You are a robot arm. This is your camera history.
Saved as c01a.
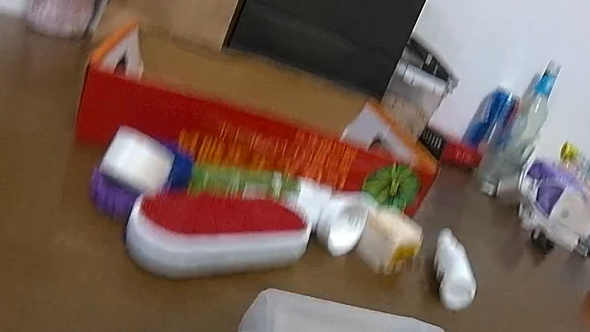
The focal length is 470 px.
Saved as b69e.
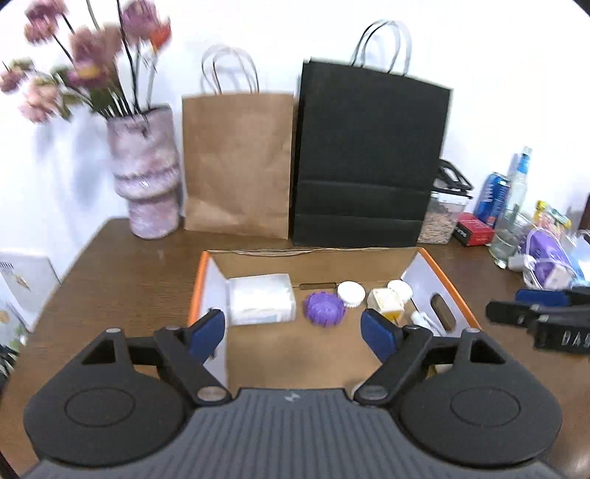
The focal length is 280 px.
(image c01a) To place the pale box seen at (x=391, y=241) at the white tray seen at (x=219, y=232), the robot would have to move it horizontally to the left in the image.
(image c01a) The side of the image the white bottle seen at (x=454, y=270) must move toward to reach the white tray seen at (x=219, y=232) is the left.
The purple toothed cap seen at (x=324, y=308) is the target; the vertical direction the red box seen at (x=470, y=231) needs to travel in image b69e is down.
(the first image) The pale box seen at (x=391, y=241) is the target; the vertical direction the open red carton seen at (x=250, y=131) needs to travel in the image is down.
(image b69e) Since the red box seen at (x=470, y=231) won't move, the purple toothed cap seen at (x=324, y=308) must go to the right in the image to meet it.
